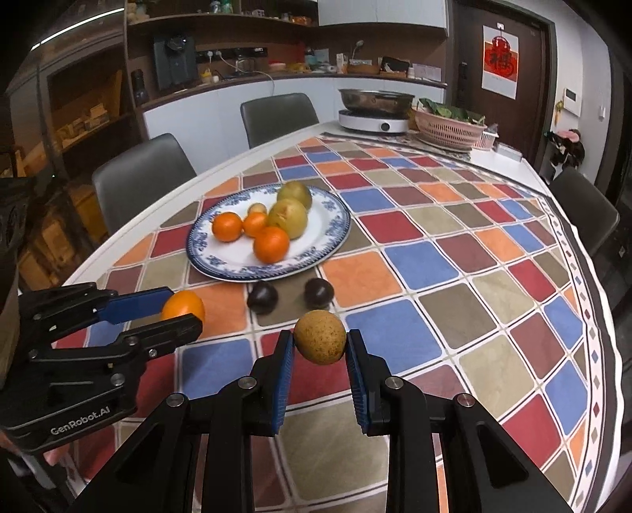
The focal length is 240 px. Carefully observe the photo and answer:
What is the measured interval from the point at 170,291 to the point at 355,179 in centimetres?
36.8

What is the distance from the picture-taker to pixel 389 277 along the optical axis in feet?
0.807

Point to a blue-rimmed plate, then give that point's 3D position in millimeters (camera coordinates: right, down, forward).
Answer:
(336, 233), at (20, -45, 283)

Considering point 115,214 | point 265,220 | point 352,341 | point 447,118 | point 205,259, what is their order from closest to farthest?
point 352,341 → point 205,259 → point 265,220 → point 447,118 → point 115,214

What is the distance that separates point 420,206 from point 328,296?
0.775ft

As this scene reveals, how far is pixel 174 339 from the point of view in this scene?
117 mm

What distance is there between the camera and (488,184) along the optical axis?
43.2 centimetres

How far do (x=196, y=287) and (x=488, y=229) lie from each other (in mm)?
412

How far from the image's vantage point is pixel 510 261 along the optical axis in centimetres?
25.7

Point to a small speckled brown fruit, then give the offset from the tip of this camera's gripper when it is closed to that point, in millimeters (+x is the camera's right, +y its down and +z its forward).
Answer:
[320, 336], offset (-1, -8, -22)

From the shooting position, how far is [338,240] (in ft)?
0.888

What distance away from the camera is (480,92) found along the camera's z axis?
4.326 feet

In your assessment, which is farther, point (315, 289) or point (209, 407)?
point (315, 289)

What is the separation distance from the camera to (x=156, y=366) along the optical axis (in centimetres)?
17.8

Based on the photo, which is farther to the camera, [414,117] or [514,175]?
[414,117]

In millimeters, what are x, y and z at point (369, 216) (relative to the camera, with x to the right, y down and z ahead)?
(70, -77, 329)

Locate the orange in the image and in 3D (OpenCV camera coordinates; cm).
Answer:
(183, 305), at (-8.8, 2.2, 14.0)

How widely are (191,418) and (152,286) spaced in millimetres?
253

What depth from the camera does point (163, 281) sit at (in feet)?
0.842

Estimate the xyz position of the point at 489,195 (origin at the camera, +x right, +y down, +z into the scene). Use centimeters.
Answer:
(34.9, -15.8, 39.2)
